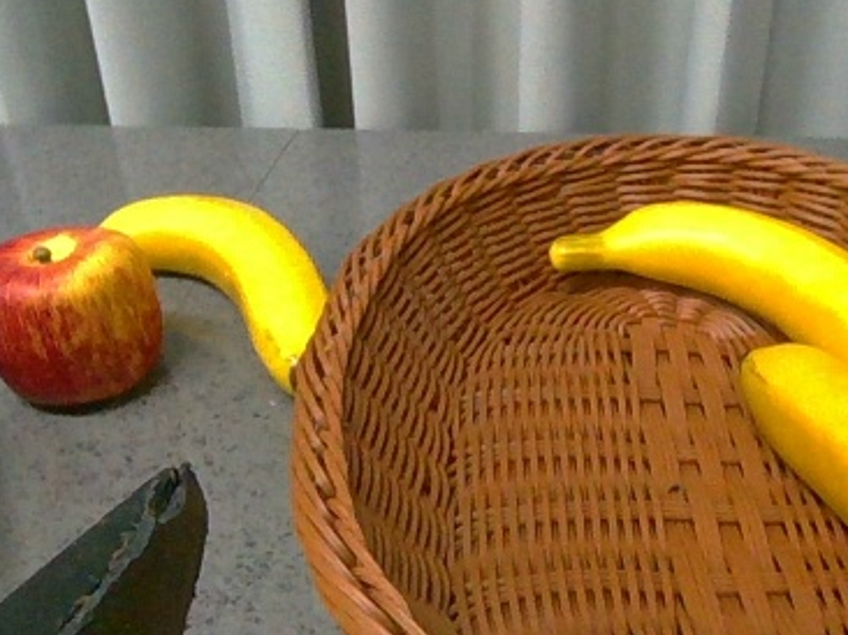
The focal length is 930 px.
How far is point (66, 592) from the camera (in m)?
0.077
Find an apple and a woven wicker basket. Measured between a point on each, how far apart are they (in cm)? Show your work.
Apple: at (63, 300), depth ≈ 34.7 cm
Woven wicker basket: at (619, 615), depth ≈ 27.1 cm
Gap in the image plane ≈ 21.8 cm
Depth gap = 34.7 − 27.1 = 7.6 cm
Distance = √(gap in the image plane² + depth gap²) = √(21.8² + 7.6²) = 23.1 cm
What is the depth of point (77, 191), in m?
0.557
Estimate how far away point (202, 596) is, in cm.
29.0
